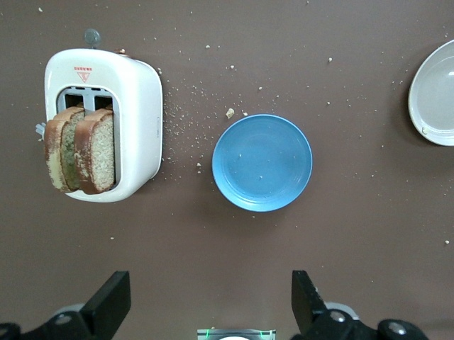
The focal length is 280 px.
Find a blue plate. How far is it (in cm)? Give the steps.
Location: (262, 156)
Endpoints: (212, 162), (311, 162)
Size in pixels = 311 - 212 = 99 px
Real size: about 19.6 cm
Distance = focal length * real size / size in pixels = 280 * 19.6 / 99 = 55.4 cm
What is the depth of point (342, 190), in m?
0.582
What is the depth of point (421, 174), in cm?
57.2
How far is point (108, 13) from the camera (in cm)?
49.5
